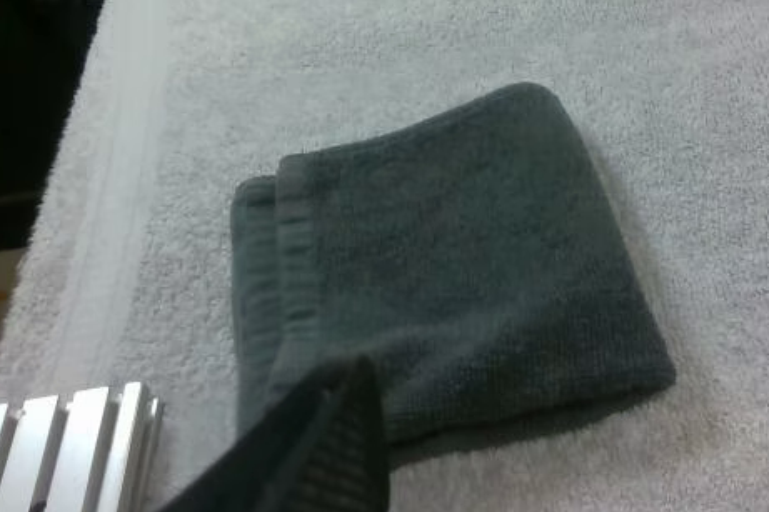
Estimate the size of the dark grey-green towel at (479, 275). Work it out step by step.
Actual span ≈ 13.2 cm
Edge pixels: (237, 352), (619, 232)
Apparent span = sqrt((619 - 237)^2 + (352 - 232)^2) = 400 px
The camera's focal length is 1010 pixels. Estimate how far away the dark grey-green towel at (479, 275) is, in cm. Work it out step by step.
Depth = focal length * actual span / apparent span = 1010 * 13.2 / 400 = 33.3 cm
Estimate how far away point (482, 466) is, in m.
0.319
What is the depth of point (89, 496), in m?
0.310
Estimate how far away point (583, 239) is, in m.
0.339
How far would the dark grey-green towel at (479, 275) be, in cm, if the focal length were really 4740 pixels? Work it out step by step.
Depth = focal length * actual span / apparent span = 4740 * 13.2 / 400 = 156.4 cm
